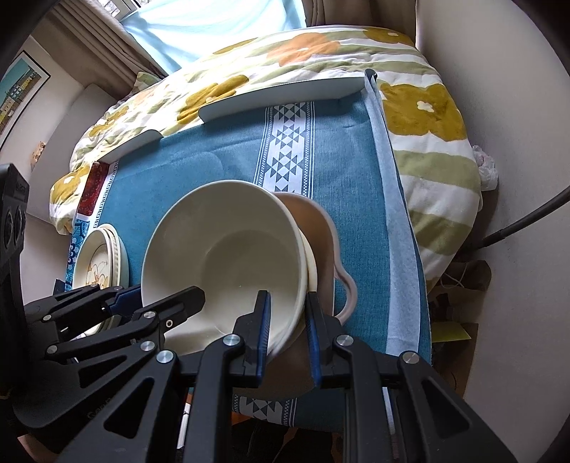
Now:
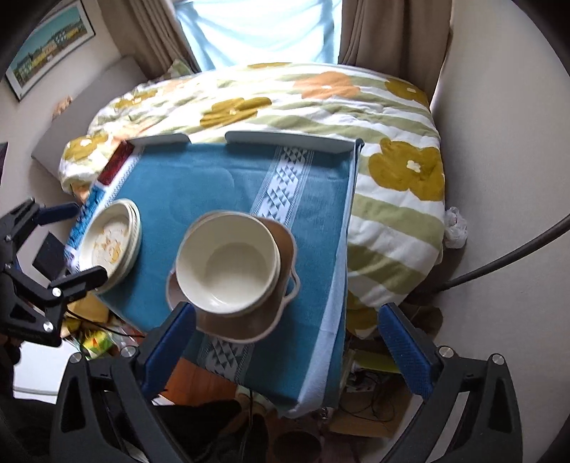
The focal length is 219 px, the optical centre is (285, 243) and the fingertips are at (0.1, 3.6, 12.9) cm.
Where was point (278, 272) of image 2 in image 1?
[312, 268]
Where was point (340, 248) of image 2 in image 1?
[392, 213]
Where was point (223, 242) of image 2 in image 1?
[217, 237]
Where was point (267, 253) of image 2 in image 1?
[285, 236]
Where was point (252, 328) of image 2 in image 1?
[294, 362]
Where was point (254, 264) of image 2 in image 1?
[272, 262]
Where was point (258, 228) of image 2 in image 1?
[262, 199]
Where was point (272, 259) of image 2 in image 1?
[296, 244]
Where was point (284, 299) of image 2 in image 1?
[338, 318]
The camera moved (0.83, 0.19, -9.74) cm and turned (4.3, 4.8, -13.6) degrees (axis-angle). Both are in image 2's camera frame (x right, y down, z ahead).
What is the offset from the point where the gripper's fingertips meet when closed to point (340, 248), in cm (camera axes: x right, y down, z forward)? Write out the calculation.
Match in image 1: (392, 213)
Lens distortion: too large to triangulate
Estimated depth ~ 27.2 cm
Right of the camera ~ 7.0 cm
Down from the camera ~ 0.6 cm
From the fingertips = (right, down, depth) - fingertips = (7.0, 0.6, 27.2) - (0.1, 3.6, 12.9) = (6.9, -3.0, 14.3) cm
Between the fingers? no
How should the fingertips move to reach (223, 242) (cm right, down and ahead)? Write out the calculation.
Match in image 1: (217, 237)
Lens distortion: small
Corrected for the turn = (217, 237) rotated by (-4.3, -4.8, 13.6) degrees = (198, 235)
Parallax in x = 198 - 223 = -25 px
Pixels from centre = 198 - 285 = -87 px
Depth = (focal length * move right - pixels from centre * move ahead) / parallax = (219 * 0.83 - (-87) * (-9.74)) / (-25) = (181.77 - 847.38) / (-25) = -665.61 / (-25) = 26.6 cm
Right of the camera ~ -7.8 cm
Down from the camera ~ -0.1 cm
From the fingertips = (right, down, depth) - fingertips = (-7.8, -0.1, 26.6) - (0.1, 3.6, 12.9) = (-7.9, -3.7, 13.7) cm
Between the fingers? no
